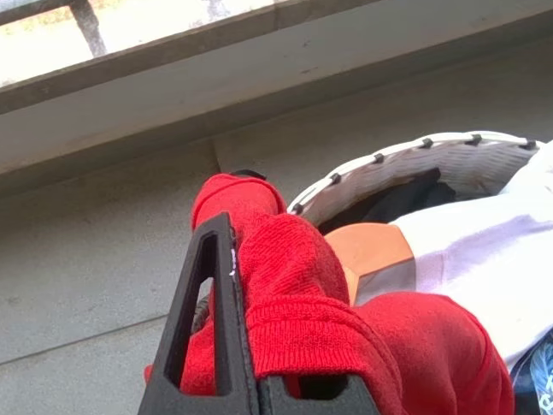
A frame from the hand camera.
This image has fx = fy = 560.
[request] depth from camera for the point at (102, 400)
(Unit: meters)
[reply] 0.733m.
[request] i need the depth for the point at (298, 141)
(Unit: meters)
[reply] 0.869m.
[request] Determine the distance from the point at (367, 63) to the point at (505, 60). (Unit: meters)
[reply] 0.243m.
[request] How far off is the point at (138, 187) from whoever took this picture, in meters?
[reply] 0.828m.
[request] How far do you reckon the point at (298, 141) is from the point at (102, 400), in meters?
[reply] 0.478m.
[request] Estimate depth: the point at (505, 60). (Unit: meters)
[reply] 0.928m.
